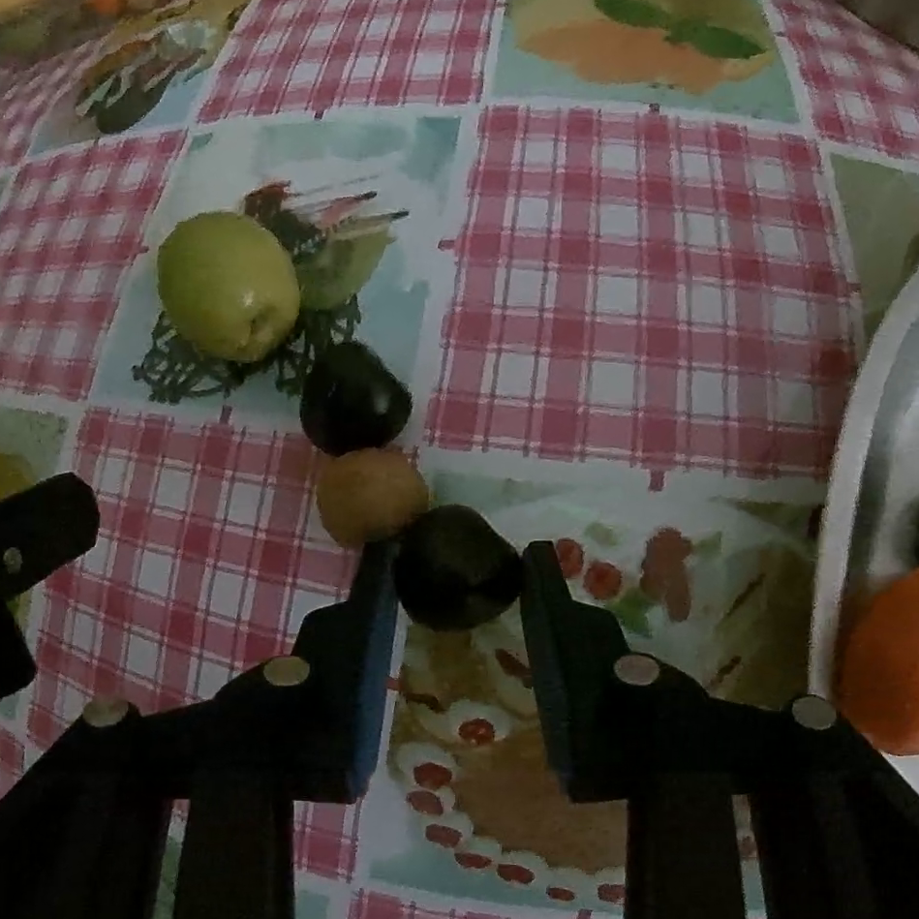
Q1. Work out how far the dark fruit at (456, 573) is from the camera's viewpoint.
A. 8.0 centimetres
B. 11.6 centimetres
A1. B. 11.6 centimetres

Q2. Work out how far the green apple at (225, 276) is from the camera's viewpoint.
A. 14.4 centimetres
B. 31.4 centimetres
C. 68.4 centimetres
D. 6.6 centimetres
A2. A. 14.4 centimetres

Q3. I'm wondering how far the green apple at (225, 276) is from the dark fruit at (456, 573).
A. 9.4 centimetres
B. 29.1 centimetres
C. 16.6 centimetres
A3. A. 9.4 centimetres

